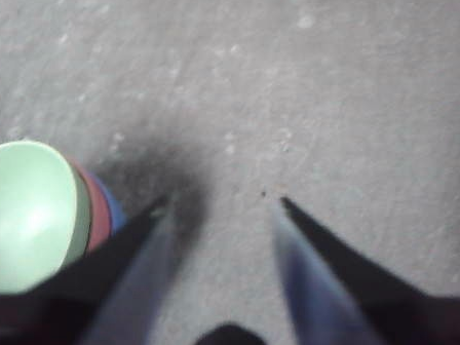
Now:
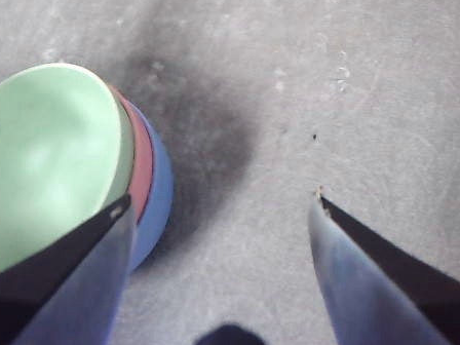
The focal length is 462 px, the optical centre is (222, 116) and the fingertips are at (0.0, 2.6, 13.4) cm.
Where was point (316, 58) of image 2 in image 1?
[261, 122]
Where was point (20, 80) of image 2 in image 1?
out of view
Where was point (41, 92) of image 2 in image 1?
[3, 170]
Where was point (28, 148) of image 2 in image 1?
out of view
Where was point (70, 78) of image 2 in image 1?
[29, 153]
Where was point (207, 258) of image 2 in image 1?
[170, 318]
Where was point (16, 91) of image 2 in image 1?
out of view
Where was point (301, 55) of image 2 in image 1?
[248, 121]
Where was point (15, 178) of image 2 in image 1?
out of view
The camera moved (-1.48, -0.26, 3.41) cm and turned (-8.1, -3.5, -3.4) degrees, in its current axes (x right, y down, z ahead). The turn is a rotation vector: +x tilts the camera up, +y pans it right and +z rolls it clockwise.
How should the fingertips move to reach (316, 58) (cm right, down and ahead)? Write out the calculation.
In image 1: (261, 122)
Lens distortion: small
Without the rotation = (261, 122) rotated by (8.1, 3.5, 3.4) degrees = (292, 59)
Parallax in x = 292 − 316 = -24 px
Pixels from centre = 292 − 222 = 70 px
Depth = (focal length × move right − pixels from centre × move ahead) / parallax = (462 × (-1.48) − 70 × 3.41) / (-24) = (-683.76 − 238.7) / (-24) = -922.46 / (-24) = 38.4 cm
Right of the camera = (x − centre x) × depth / focal length = (316 − 222) × 38.4 / 462 = 7.8 cm
Down from the camera = (y − centre y) × depth / focal length = (58 − 116) × 38.4 / 462 = -4.8 cm
From the fingertips = (right, down, depth) − fingertips = (7.8, -4.8, 38.4) − (0.0, 2.6, 13.4) = (7.8, -7.4, 25.0) cm
Would the fingertips close on that exact spot? no
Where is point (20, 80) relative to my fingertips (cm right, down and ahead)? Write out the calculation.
In image 1: out of view, so can't triangulate
Depth ≈ 31.5 cm
Right of the camera = (x − centre x) × depth / focal length = (20 − 222) × 31.5 / 462 = -13.8 cm
Down from the camera = (y − centre y) × depth / focal length = (80 − 116) × 31.5 / 462 = -2.5 cm
From the fingertips = (right, down, depth) − fingertips = (-13.8, -2.5, 31.5) − (0.0, 2.6, 13.4) = (-13.8, -5.1, 18.1) cm
Would the fingertips close on that exact spot? no
